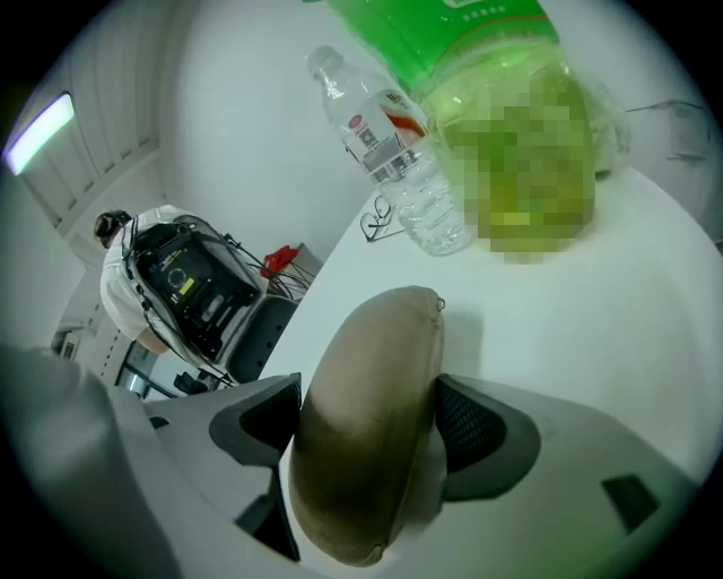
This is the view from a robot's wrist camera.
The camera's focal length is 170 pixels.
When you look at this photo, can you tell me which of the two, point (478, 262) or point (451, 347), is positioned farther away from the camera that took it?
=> Point (478, 262)
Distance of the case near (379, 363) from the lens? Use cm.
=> 7.3 centimeters
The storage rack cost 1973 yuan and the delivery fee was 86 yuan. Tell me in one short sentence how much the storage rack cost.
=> The storage rack cost 1973 yuan.
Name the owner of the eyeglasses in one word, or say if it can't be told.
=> Unknown
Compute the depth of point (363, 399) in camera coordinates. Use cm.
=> 6.6 centimeters
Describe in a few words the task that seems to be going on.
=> Gripping a zippered case
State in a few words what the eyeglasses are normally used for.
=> Helping someone see clearly
